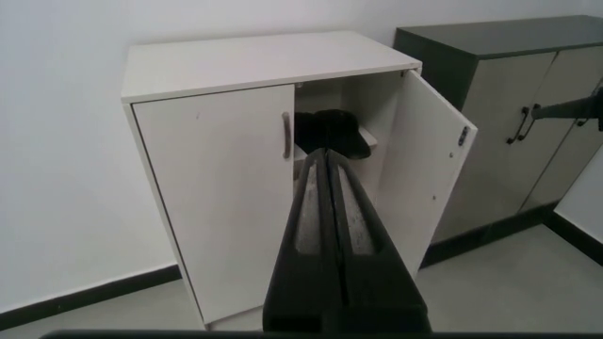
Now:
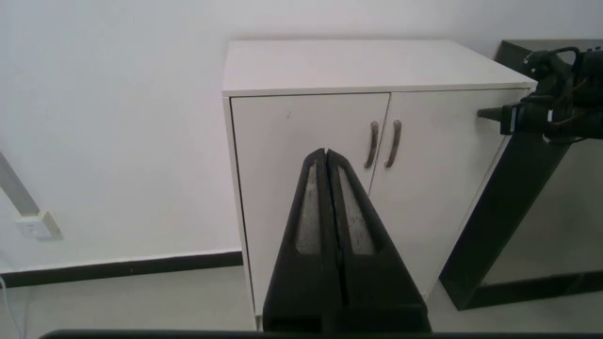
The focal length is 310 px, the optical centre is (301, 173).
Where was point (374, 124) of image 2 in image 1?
[285, 115]
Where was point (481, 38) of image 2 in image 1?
[378, 27]
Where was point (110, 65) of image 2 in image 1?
out of view
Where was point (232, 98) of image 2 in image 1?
[133, 104]
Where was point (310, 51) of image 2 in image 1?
[215, 50]
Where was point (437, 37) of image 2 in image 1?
[339, 28]
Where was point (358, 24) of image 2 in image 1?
[262, 20]
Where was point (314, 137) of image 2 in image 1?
[228, 135]
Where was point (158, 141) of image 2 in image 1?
[67, 161]
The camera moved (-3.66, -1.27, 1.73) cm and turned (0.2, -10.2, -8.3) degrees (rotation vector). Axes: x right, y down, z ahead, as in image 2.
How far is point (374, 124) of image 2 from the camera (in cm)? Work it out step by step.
Same point in image 1: (285, 115)
Lens distortion: small
Without the rotation = (285, 115) rotated by (-0.2, 10.2, 8.3) degrees = (349, 118)
Parallax in x = 349 − 374 = -25 px
Pixels from centre = 349 − 301 = 48 px
Depth = (focal length × move right − pixels from centre × move ahead) ÷ parallax = (310 × (-3.66) − 48 × 1.73) ÷ (-25) = (-1134.6 − 83.04) ÷ (-25) = -1217.64 ÷ (-25) = 48.7 cm
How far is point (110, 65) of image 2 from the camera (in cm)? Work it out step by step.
Same point in image 1: out of view, so can't triangulate
Depth by eye ≈ 62.5 cm
